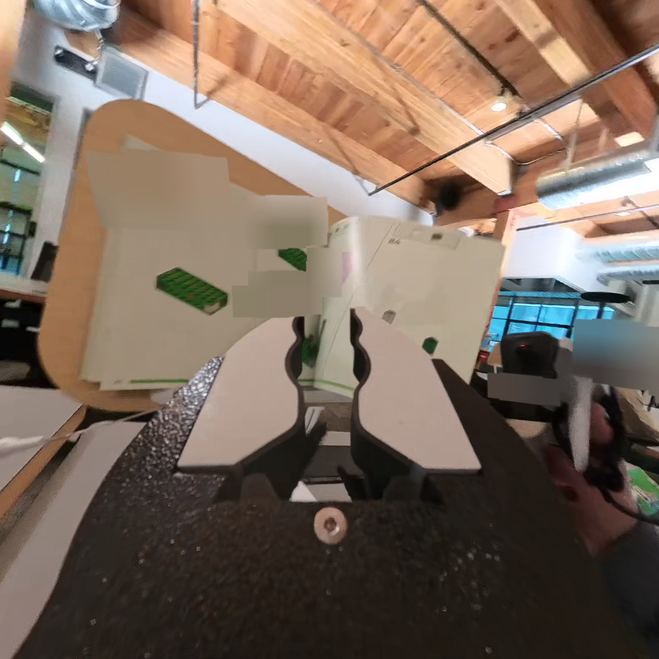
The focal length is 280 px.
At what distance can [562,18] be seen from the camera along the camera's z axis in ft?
5.971

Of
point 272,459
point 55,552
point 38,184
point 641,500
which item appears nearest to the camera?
point 272,459

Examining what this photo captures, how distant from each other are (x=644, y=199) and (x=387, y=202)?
3288 millimetres

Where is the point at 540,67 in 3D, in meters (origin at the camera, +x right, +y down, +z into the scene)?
(1.794, -2.232, 2.427)

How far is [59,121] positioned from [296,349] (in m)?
4.171

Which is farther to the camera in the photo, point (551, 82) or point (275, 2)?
point (551, 82)

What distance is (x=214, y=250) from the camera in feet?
0.750

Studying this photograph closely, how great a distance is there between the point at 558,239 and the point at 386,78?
3530 mm

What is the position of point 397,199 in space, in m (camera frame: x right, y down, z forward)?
(1.084, -2.068, 4.527)

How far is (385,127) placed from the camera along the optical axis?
354.5 centimetres

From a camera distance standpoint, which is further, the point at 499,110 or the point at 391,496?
the point at 499,110

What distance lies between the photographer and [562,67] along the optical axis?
6.627ft

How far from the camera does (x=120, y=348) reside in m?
0.179

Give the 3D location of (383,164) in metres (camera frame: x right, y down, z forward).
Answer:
(0.789, -2.437, 4.179)

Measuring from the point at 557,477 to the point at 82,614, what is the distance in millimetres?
252

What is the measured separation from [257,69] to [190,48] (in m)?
0.692

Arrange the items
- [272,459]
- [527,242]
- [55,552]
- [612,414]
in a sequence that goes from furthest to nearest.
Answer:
1. [527,242]
2. [55,552]
3. [612,414]
4. [272,459]

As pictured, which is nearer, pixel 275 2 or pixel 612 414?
pixel 612 414

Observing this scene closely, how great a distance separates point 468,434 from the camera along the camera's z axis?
7.0 centimetres

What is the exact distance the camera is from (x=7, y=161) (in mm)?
2710

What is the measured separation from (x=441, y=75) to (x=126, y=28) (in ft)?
10.142

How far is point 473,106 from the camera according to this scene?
295.4 cm

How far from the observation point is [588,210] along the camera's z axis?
4.176 m
